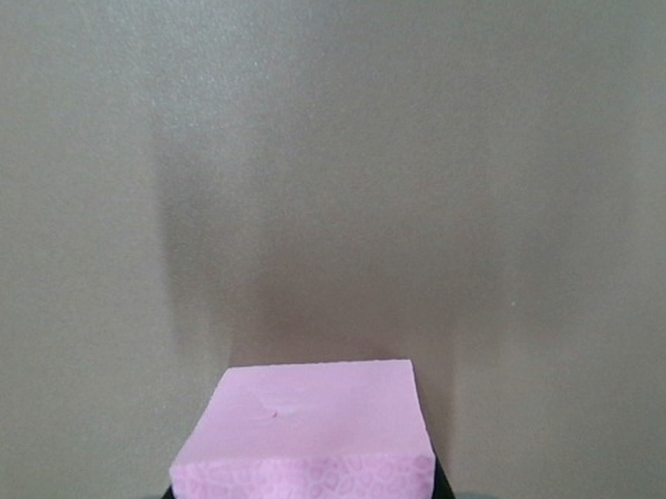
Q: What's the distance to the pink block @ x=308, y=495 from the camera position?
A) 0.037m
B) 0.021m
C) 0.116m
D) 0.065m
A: C) 0.116m
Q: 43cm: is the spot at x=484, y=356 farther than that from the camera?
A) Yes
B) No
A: B) No
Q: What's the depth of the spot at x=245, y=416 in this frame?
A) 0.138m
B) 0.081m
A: A) 0.138m
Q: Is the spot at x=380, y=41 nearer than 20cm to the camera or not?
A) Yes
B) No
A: A) Yes
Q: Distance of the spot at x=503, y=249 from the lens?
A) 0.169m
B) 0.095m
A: A) 0.169m
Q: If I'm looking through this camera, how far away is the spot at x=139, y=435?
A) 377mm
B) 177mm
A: B) 177mm
